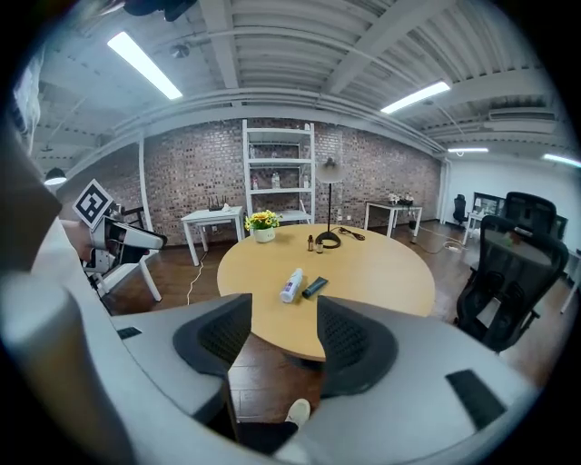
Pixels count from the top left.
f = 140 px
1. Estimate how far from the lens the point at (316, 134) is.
About 239 centimetres
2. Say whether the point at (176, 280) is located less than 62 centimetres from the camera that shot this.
No
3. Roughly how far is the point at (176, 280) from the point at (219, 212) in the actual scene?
About 114 centimetres
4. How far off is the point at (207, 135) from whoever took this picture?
About 203 centimetres
